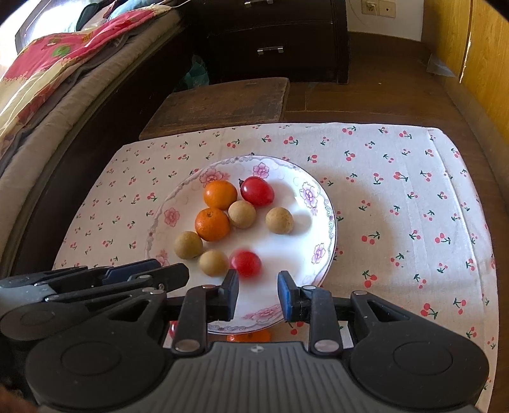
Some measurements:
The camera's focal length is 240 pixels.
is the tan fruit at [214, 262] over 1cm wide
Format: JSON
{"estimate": true}
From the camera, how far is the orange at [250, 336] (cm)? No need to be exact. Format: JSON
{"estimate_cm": 17}
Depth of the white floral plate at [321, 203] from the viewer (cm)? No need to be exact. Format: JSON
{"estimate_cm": 21}
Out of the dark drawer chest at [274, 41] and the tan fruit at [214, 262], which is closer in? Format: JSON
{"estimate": "tan fruit"}
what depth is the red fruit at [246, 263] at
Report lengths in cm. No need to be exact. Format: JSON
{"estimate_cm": 20}
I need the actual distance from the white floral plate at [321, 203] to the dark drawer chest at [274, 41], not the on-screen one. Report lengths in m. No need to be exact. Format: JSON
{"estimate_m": 0.74}
